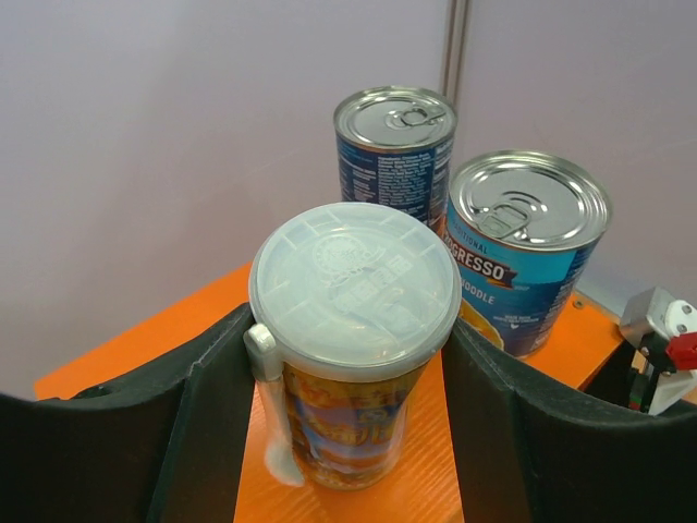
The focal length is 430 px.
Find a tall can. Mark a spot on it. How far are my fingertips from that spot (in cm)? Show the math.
Where the fingertips would meet: pixel (352, 318), depth: about 14.9 cm
Tall can: pixel (395, 131), depth: about 28.4 cm
Forward = object depth - fingertip depth = 28.4 - 14.9 = 13.5 cm
Right of the fingertips: about 2.8 cm
Down from the fingertips: about -10.8 cm
Straight-line distance = sqrt(forward^2 + right^2 + down^2) = sqrt(13.5^2 + 2.8^2 + (-10.8)^2) = 17.5 cm
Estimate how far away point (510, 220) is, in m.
0.222
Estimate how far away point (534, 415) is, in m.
0.068
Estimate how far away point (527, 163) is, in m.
0.249
